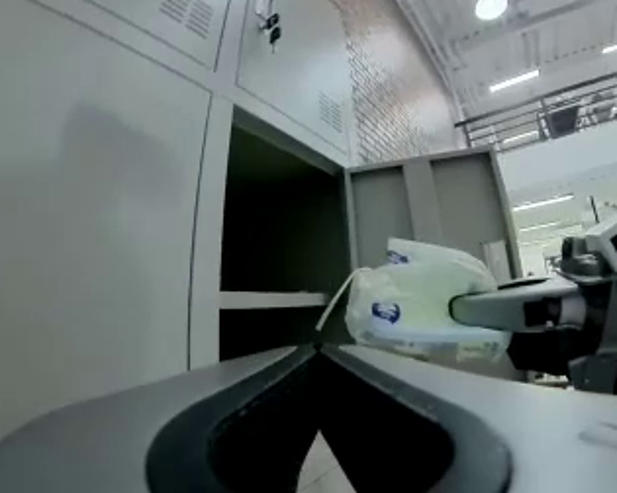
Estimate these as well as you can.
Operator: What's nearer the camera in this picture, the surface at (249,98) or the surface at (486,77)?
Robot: the surface at (249,98)
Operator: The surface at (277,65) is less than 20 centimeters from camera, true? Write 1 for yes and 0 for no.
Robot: 0
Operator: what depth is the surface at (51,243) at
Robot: 16.9 centimeters
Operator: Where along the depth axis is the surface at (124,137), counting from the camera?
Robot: 21.6 centimeters
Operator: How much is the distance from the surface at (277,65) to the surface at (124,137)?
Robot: 27.7 centimeters
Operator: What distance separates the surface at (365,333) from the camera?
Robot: 25.1 centimeters
